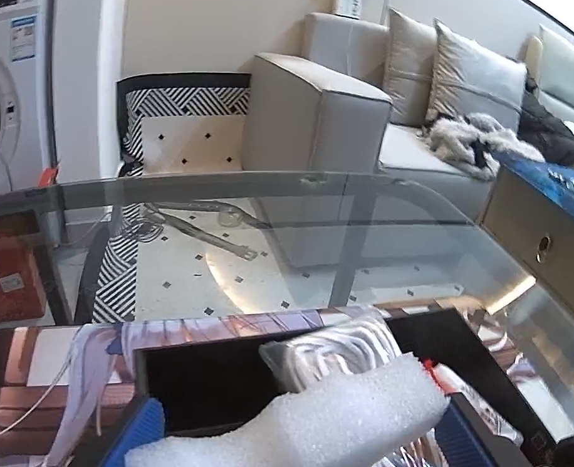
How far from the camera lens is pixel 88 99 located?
0.879m

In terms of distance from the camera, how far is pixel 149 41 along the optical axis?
1.296 meters

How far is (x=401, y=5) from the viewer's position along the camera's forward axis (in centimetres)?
143.4

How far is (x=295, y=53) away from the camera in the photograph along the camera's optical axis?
4.815ft

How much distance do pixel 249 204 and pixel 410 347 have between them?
32.1 cm

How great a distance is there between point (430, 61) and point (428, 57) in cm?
1.9

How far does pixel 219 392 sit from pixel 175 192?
0.341 metres

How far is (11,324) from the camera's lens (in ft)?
0.783

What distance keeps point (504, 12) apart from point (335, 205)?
185.1 centimetres

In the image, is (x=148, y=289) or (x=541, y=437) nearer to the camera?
(x=541, y=437)

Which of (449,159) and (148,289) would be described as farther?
(449,159)

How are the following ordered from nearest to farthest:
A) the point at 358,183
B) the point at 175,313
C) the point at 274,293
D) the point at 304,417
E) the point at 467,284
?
the point at 304,417, the point at 175,313, the point at 274,293, the point at 467,284, the point at 358,183

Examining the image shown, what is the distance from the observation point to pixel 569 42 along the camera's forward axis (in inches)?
63.04

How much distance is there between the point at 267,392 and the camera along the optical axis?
0.190 metres

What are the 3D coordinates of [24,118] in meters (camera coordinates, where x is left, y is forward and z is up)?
(0.675, 0.799, 0.325)

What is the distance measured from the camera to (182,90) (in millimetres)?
1417

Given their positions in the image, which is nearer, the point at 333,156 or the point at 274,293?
the point at 274,293

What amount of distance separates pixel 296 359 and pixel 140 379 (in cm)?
6.5

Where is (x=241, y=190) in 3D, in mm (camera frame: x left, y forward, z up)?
(60, 504, 57)

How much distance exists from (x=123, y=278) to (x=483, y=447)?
12.22 inches

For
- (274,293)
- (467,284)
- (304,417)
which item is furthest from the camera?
(467,284)

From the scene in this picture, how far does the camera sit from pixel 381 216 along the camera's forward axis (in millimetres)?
503

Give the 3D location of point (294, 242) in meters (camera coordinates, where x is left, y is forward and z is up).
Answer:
(-0.008, 0.420, -0.009)
